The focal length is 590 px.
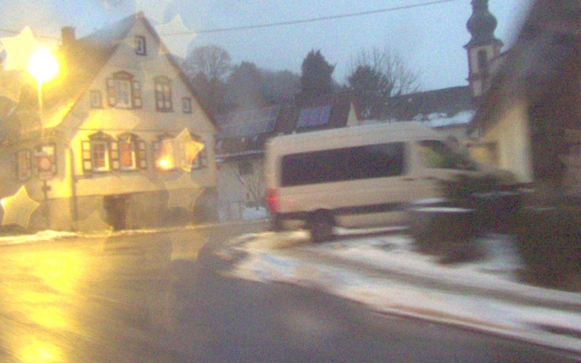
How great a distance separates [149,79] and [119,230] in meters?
7.01

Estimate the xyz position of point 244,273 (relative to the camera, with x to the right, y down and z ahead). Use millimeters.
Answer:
(-822, 1546, 10150)

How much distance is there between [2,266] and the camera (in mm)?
11906

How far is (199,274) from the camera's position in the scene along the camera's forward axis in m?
11.0

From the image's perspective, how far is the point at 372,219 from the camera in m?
13.8

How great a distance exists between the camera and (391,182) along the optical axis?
1380cm

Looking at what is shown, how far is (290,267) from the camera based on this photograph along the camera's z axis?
10920 mm

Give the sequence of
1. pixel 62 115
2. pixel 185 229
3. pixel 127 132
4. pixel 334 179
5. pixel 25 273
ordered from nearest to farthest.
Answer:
1. pixel 25 273
2. pixel 334 179
3. pixel 62 115
4. pixel 127 132
5. pixel 185 229

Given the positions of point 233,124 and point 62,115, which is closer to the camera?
point 62,115

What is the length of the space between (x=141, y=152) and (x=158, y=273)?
16.0m

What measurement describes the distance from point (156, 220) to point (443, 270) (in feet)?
62.5

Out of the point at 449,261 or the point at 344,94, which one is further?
the point at 344,94

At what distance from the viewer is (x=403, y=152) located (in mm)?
13825

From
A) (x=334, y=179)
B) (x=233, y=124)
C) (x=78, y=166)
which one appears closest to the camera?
(x=334, y=179)

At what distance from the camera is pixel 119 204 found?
25.0m

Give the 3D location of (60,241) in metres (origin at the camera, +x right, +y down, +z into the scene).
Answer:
(-8.18, 2.08, 19.98)

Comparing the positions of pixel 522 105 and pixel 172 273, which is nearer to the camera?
pixel 172 273

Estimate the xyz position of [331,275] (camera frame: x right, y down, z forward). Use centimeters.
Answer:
(60, 139, 916)

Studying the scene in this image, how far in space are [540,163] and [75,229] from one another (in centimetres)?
1701

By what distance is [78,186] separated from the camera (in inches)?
917

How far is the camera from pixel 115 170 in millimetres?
24828

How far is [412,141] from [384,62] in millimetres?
52180

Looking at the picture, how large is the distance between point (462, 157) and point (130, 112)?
16.5 m
